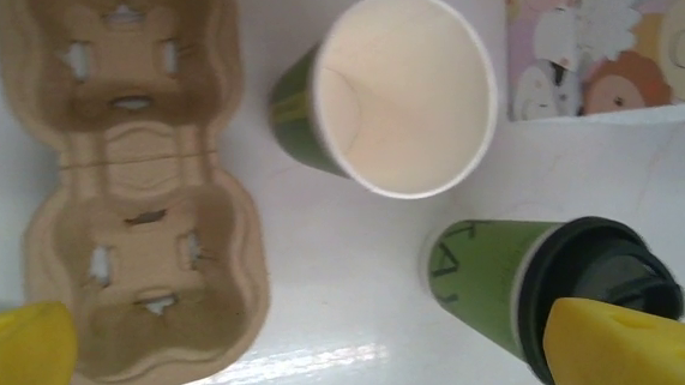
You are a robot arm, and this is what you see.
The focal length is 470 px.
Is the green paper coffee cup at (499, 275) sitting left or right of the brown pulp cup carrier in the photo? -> right
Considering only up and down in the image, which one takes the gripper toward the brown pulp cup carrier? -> up
